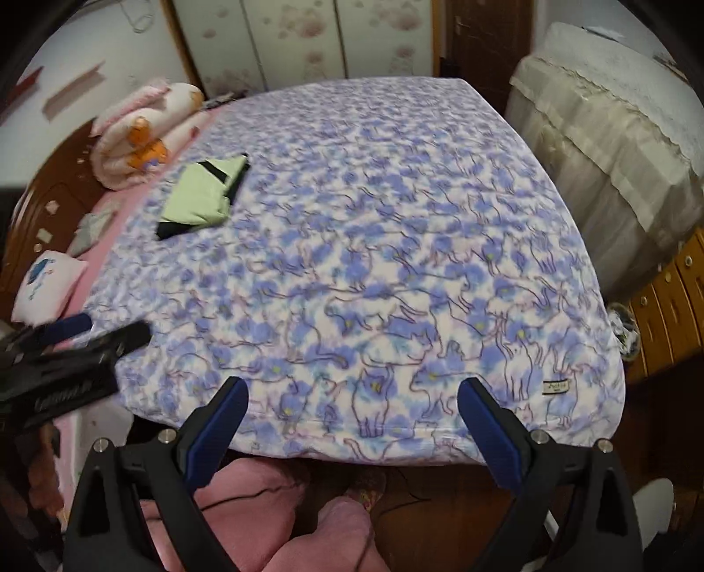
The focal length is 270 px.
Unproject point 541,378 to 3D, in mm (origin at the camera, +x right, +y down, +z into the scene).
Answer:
(310, 125, 352)

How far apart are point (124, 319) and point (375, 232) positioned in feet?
2.199

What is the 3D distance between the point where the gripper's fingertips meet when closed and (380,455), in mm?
289

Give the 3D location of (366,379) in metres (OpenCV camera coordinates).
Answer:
(0.020, 0.118, 0.398)

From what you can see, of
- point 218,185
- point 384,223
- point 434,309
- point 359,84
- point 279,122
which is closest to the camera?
point 434,309

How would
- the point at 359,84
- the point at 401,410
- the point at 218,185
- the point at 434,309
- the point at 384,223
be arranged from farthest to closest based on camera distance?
the point at 359,84
the point at 218,185
the point at 384,223
the point at 434,309
the point at 401,410

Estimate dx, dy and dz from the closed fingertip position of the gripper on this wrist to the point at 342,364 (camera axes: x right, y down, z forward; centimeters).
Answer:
(-1.9, 6.0, 28.4)

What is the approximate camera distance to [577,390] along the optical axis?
326mm

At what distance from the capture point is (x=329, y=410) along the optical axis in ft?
1.252

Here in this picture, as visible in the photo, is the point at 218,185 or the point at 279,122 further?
the point at 279,122

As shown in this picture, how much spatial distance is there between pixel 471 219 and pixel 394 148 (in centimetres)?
33.5

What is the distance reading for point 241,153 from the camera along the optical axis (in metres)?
0.812

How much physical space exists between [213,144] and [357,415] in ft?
3.940

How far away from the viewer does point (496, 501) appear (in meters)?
0.654

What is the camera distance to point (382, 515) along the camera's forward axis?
67.8 cm

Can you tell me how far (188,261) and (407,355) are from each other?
21.51 inches

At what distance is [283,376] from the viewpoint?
41.2cm

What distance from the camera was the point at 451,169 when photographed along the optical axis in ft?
2.007

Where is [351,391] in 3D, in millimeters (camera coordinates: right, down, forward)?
(-2, 134, 391)

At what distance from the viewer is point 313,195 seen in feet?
2.005

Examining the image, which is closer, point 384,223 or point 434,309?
point 434,309

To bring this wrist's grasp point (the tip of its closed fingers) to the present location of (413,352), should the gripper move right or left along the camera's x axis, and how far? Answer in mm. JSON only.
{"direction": "right", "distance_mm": 93}

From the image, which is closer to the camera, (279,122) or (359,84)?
(279,122)

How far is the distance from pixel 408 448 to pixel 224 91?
2.765 meters

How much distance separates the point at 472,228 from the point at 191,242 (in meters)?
0.680

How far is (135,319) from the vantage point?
505 mm

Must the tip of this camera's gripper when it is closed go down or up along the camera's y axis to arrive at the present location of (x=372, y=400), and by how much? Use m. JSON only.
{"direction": "down", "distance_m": 0.109}
